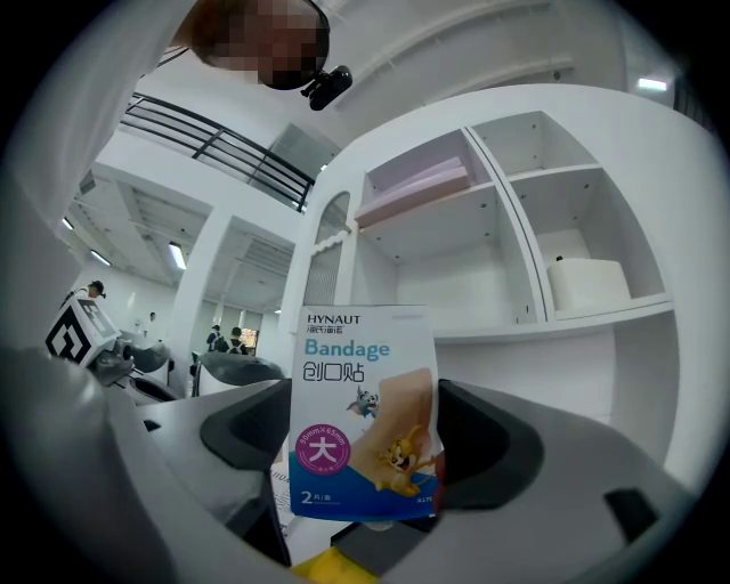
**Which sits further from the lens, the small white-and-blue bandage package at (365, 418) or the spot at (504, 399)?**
the small white-and-blue bandage package at (365, 418)

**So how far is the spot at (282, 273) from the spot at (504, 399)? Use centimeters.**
293.6 cm

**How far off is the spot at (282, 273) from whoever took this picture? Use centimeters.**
259.7 cm

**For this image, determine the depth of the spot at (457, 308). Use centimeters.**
50.2 cm

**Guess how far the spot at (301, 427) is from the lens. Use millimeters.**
68 mm

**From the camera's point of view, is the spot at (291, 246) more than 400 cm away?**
no

